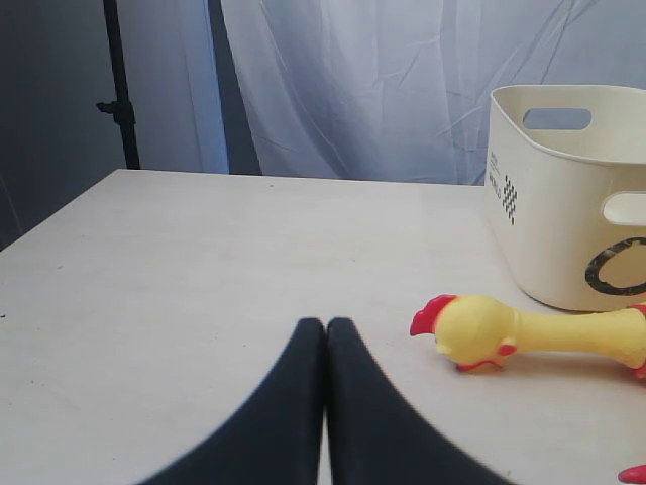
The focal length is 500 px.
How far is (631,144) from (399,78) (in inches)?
14.06

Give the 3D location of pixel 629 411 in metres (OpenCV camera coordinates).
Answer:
(0.211, 0.132, 0.345)

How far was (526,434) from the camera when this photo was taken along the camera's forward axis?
0.331 meters

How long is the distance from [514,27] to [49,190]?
1.025m

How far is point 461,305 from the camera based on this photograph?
1.177 feet

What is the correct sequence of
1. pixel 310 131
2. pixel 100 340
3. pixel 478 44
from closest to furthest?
pixel 100 340
pixel 478 44
pixel 310 131

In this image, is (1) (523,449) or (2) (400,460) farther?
(1) (523,449)

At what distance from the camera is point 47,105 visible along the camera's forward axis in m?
1.054

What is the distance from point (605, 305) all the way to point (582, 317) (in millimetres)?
81

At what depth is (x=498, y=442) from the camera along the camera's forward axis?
32.7 cm

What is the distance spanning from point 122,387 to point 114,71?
0.580 m

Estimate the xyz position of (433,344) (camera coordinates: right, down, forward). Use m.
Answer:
(0.091, 0.101, 0.408)

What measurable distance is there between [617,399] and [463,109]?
53.8 centimetres

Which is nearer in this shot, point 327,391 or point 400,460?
point 400,460

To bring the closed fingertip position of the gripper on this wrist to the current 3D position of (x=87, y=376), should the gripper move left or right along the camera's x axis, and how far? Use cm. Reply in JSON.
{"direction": "left", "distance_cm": 18.0}

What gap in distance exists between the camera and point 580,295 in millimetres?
422

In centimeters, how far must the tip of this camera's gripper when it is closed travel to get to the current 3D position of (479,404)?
27.6

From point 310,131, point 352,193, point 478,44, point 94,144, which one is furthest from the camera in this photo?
point 94,144

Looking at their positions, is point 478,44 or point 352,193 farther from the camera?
point 478,44

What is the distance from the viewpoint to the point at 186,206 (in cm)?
64.0

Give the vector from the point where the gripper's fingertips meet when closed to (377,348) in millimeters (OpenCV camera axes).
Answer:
(43, 72, 285)

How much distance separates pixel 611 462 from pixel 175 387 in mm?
296

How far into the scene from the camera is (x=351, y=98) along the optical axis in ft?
2.772

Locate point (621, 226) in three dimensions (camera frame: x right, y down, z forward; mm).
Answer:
(228, 5, 383)

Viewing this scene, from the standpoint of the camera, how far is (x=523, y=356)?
393 millimetres

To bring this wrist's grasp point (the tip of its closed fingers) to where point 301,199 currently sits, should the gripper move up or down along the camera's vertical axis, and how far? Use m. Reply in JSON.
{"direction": "up", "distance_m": 0.058}

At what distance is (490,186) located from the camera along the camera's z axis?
542 mm
